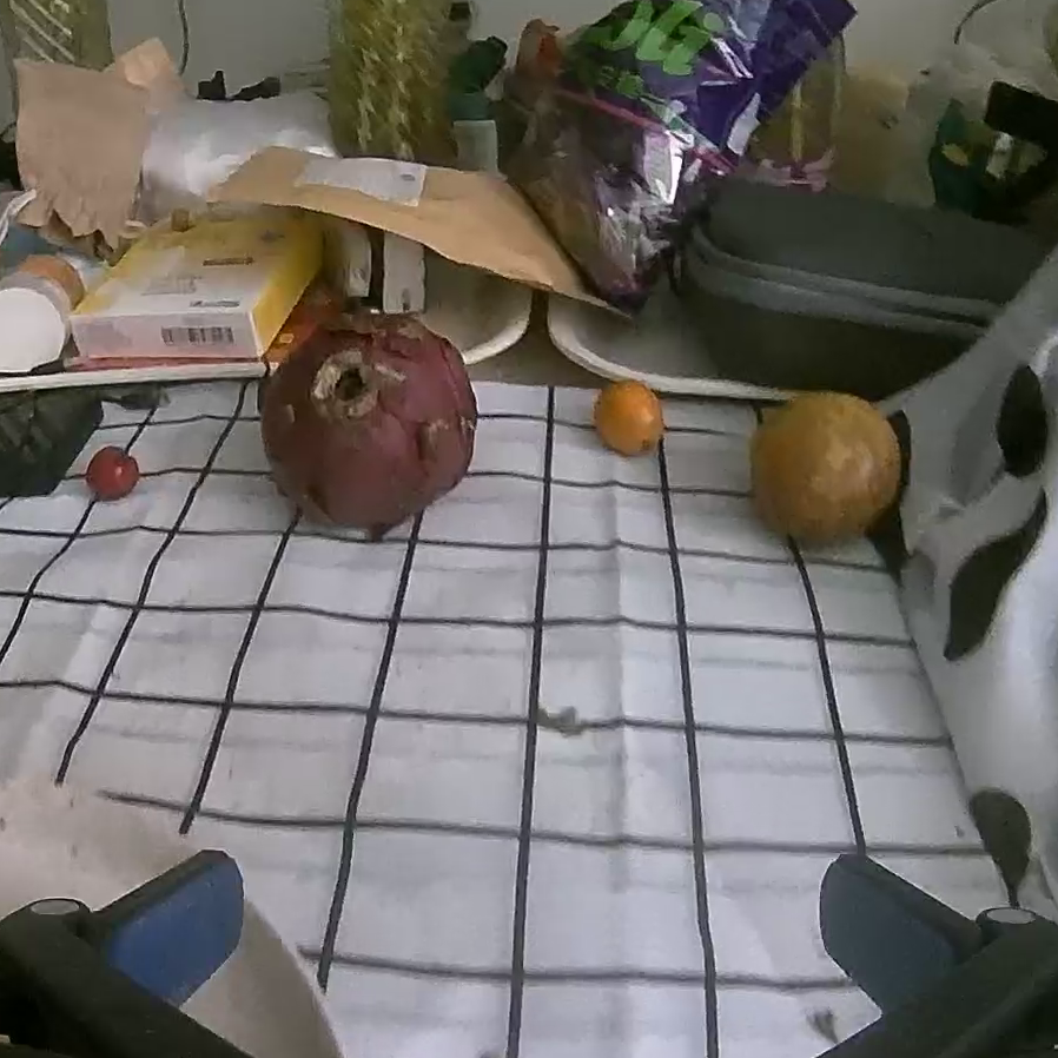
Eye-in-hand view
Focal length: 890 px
Should the black-and-white checked cloth at (542, 760) go down or up in the frame in order to reach the small orange fruit at (627, 414)? Answer: up
Locate the red fruit at (371, 414) first; is the black-and-white checked cloth at (542, 760) on its left or right side in the image? Answer: right
Based on the image, is the red fruit at (371, 414) more than 0.051 m across? Answer yes or no. Answer: yes
In the picture, is the small orange fruit at (627, 414) further left or further right than the red fruit at (371, 414)? Answer: right
Which vertical direction in the image is the black-and-white checked cloth at (542, 760) from the red fruit at (371, 414)? Answer up or down. Answer: down
